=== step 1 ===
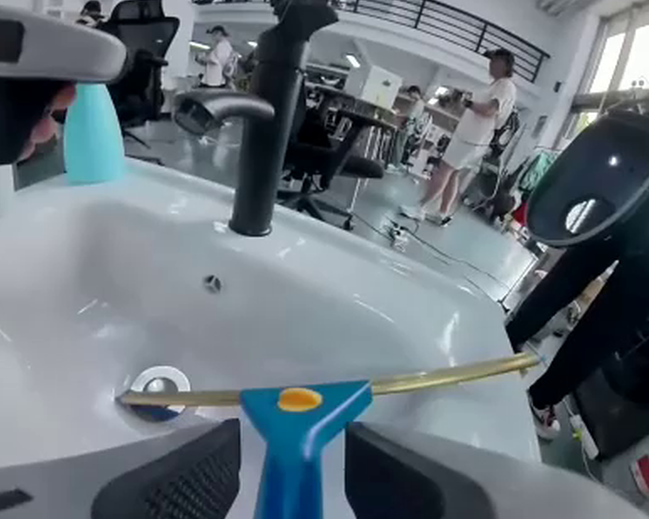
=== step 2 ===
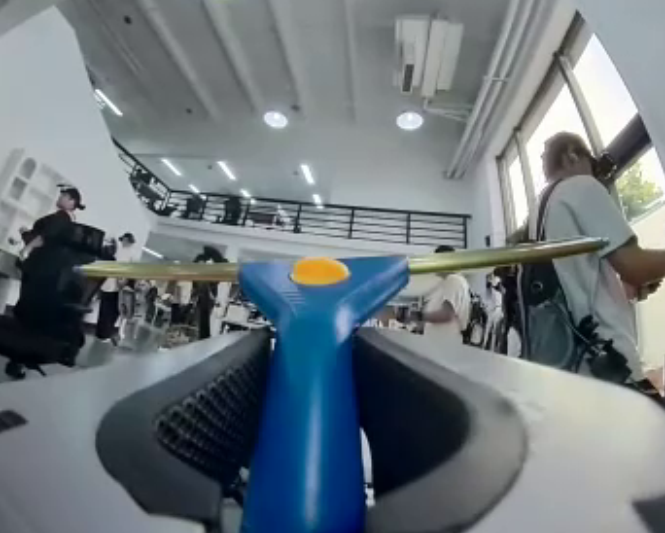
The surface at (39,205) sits 9.5 feet from the camera.
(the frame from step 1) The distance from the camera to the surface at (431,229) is 8.0 feet.
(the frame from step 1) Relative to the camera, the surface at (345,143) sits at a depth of 3.4 feet.
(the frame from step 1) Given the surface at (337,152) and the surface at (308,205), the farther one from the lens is the surface at (308,205).
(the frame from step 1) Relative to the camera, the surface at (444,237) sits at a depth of 7.8 feet.
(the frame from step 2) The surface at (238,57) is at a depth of 18.3 feet.
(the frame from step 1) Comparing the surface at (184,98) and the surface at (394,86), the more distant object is the surface at (394,86).
